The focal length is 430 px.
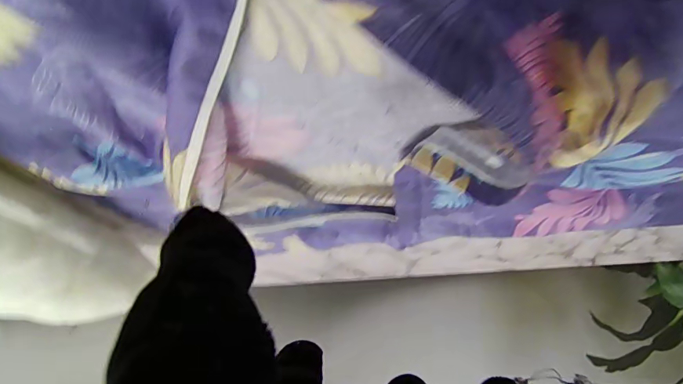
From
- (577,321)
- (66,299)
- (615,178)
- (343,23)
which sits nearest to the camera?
(343,23)

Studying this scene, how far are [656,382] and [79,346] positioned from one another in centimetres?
87.1

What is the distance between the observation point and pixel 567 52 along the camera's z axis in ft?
0.65

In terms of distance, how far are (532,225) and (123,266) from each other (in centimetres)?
36.2

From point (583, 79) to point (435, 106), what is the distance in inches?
2.94

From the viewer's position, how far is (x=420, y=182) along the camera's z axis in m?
0.31

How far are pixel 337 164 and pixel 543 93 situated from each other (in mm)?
143

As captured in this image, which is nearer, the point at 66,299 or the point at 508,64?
the point at 508,64

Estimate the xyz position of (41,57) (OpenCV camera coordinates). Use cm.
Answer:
(-14.1, -6.3, 21.7)

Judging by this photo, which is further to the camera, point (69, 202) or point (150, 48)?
point (69, 202)

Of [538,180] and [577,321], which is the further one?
[577,321]

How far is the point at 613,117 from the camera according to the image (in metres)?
0.21

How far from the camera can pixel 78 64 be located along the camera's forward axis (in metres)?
0.22

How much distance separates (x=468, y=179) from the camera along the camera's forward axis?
258mm

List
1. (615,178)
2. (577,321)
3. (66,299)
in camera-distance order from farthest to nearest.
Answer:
(577,321), (66,299), (615,178)

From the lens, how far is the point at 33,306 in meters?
0.35

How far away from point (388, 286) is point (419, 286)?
1.73 inches

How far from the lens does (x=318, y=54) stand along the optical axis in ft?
0.69

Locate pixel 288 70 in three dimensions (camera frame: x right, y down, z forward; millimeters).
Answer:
(-26, -60, 222)

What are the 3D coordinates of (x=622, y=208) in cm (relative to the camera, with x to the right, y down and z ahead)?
(21.4, 1.2, 31.0)

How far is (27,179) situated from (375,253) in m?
0.32

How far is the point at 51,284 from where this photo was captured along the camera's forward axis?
349 millimetres

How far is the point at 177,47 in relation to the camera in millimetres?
189
